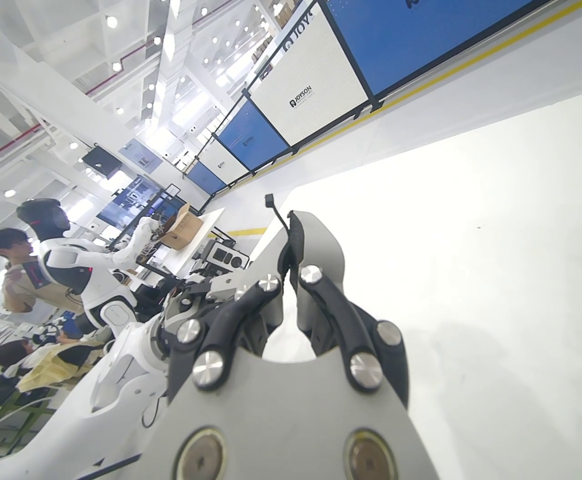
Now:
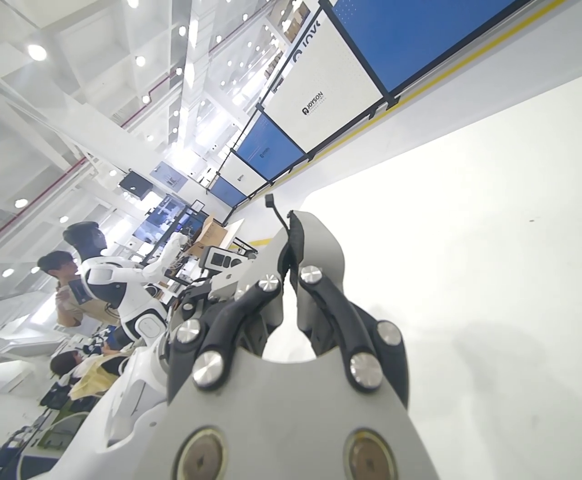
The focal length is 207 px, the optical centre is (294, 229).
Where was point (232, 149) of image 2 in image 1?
[213, 133]
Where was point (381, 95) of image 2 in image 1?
[366, 97]
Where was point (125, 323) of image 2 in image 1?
[89, 310]
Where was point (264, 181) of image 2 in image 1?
[246, 170]
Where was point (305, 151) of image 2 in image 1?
[290, 144]
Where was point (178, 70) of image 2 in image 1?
[156, 39]
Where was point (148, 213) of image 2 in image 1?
[115, 194]
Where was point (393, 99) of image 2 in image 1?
[377, 103]
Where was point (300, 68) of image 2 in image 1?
[290, 58]
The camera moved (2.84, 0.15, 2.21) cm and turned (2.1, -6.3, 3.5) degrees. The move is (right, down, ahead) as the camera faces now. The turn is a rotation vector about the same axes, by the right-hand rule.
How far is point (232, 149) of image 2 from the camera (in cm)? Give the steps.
Match in image 1: (213, 133)
Lens distortion: small
With the camera's turn undone = (213, 133) rotated by (-2.1, 6.3, -3.5) degrees = (234, 150)
Shift in x = 234 - 232 = 2 px, too small to triangulate
Depth by eye ~ 392.4 cm
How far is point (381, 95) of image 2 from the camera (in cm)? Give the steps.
Match in image 1: (366, 97)
Lens distortion: small
With the camera's turn undone = (366, 97) rotated by (-2.1, 6.3, -3.5) degrees = (382, 97)
Shift in y = 97 - 95 = 2 px, too small to triangulate
Depth by eye ~ 210.5 cm
